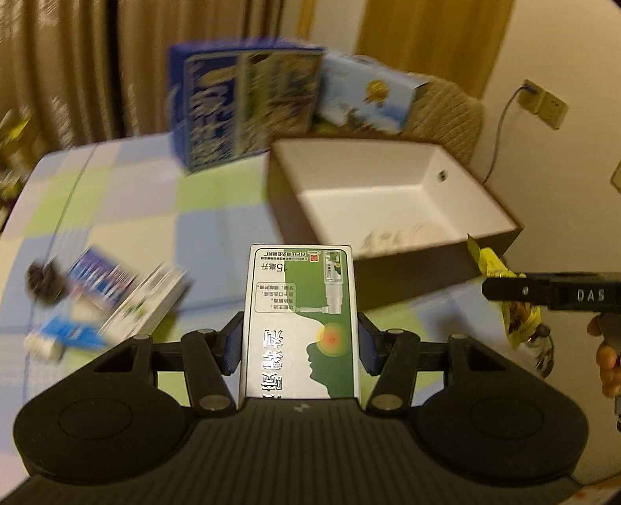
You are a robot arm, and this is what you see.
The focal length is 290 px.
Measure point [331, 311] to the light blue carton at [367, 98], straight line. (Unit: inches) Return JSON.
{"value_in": 20.7}

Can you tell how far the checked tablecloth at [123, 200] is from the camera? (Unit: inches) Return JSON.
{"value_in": 16.3}

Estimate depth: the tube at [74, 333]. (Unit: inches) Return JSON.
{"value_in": 9.6}

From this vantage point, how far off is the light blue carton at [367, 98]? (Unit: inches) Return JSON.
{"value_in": 20.8}

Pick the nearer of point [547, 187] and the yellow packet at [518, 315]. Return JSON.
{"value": "yellow packet at [518, 315]"}

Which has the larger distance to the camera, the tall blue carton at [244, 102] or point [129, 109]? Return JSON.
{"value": "point [129, 109]"}

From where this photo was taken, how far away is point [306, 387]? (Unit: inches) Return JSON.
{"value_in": 4.6}

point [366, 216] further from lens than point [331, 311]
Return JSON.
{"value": true}

